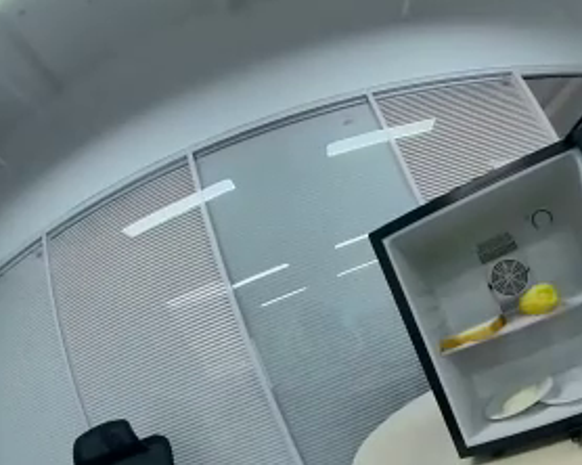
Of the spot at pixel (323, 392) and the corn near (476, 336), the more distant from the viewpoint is the spot at pixel (323, 392).
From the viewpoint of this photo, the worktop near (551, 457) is 0.9 feet away.
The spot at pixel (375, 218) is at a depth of 5.3 feet.
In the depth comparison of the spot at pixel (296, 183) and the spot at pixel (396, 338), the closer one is the spot at pixel (396, 338).
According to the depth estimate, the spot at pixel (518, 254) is 1.9 feet from the camera.
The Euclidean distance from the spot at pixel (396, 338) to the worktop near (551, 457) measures 3.7 feet.
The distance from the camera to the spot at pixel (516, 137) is 5.5 feet.
